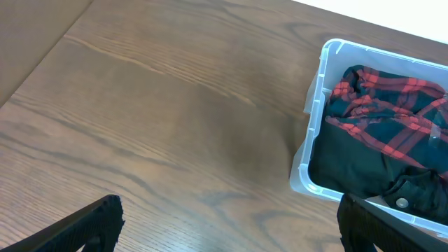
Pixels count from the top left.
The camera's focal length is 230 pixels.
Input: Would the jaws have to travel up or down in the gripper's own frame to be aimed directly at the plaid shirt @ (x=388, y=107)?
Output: down
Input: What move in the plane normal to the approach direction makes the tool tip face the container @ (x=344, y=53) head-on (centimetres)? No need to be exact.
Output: right 22 and up 1
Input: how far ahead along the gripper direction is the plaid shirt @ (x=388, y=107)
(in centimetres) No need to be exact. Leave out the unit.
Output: 30
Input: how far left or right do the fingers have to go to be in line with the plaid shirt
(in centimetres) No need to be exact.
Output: right 28
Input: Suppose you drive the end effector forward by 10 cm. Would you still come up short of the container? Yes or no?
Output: Yes.
